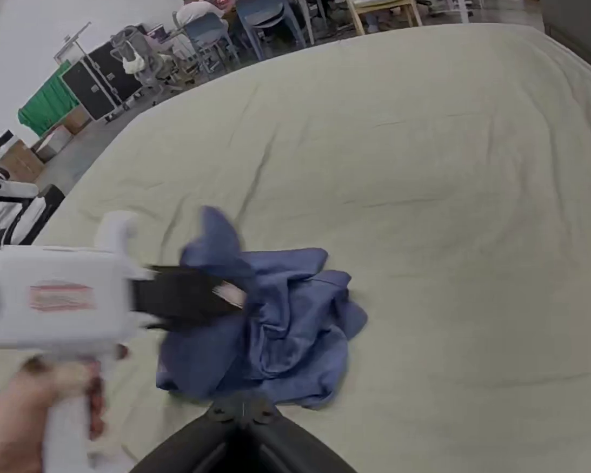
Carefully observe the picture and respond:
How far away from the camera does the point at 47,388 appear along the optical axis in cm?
13.1

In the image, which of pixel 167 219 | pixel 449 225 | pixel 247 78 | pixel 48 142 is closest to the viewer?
pixel 449 225

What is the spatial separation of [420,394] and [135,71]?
13.450ft

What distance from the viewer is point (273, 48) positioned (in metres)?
3.46

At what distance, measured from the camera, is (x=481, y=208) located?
14.95 inches

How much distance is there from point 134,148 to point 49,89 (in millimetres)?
8172

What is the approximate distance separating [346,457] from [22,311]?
0.944ft

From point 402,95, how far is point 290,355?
609mm

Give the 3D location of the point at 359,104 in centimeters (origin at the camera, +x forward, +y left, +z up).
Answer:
(66.4, -15.3, 30.0)

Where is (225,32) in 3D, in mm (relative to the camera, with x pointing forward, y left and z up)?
(2908, 673, 2291)

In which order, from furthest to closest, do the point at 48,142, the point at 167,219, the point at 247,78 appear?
1. the point at 48,142
2. the point at 247,78
3. the point at 167,219

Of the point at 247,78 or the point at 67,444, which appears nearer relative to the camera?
the point at 67,444

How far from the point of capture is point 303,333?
30.8 cm

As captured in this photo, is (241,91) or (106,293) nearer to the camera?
(106,293)

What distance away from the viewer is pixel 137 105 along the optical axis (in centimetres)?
460.3

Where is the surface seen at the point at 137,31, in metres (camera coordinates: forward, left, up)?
(2.859, 1.752, 2.540)

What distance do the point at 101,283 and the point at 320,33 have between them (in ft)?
13.42

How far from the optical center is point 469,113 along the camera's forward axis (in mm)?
526

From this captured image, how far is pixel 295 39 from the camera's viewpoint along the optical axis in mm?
3057

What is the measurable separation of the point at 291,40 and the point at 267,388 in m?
3.81

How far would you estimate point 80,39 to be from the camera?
16.907ft

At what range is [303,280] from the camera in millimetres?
352

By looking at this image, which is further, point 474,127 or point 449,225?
point 474,127
